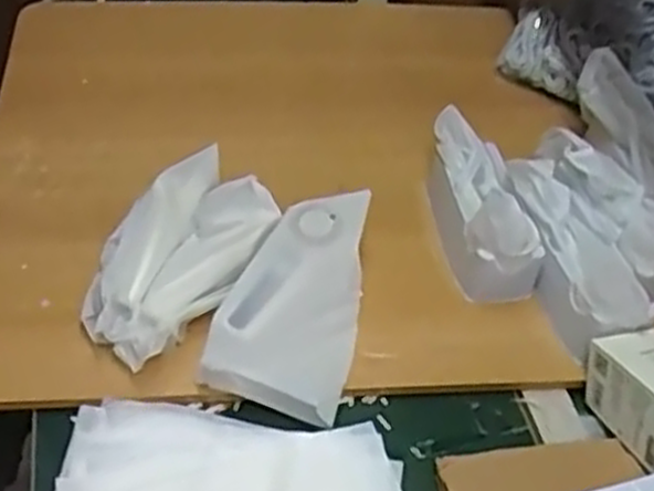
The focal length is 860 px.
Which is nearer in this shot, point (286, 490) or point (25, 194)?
point (286, 490)

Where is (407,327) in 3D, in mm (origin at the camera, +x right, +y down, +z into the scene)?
(70, 72, 763)

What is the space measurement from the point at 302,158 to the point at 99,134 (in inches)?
8.60

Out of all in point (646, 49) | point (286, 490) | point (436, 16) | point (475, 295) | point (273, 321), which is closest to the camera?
point (286, 490)

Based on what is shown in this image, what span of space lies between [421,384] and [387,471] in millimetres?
90

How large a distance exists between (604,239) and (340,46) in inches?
16.11

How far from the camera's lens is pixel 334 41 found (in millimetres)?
1040

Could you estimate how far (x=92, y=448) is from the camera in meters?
0.660

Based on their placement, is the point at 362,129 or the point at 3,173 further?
the point at 362,129

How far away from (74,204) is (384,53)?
436 millimetres

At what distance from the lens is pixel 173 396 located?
699mm

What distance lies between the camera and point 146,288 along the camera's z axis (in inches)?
28.39

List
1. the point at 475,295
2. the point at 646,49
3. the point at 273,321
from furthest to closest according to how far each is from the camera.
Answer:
the point at 646,49, the point at 475,295, the point at 273,321

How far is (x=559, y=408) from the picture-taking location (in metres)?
0.739

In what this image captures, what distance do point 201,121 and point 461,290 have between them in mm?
345

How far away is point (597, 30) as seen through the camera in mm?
1043

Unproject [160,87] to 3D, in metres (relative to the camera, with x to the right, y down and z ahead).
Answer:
(-0.181, -0.172, 0.935)

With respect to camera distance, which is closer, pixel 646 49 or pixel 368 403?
pixel 368 403

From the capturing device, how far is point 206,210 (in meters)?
0.749

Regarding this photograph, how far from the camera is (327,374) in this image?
720 mm

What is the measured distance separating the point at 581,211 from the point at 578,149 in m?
0.060

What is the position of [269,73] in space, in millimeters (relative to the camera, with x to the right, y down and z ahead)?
(-66, -197, 988)

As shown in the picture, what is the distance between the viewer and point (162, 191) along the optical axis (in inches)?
30.31
